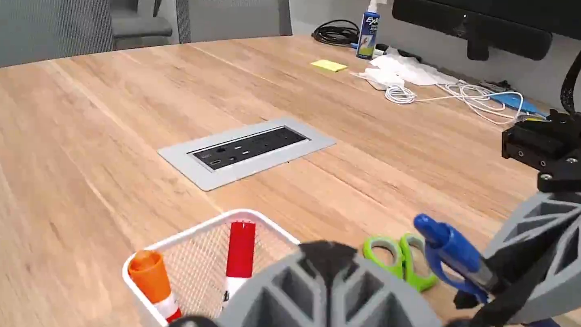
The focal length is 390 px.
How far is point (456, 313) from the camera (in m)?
0.353
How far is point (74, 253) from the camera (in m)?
0.341
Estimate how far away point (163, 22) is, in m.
2.239
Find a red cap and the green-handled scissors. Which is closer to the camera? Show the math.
Red cap: at (244, 231), depth ≈ 25.6 cm
Green-handled scissors: at (406, 250), depth ≈ 40.7 cm
Compare the depths: 25.6 < 40.7
Closer to the camera: red cap
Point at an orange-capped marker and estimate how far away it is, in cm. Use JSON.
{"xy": [147, 270], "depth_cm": 20.0}
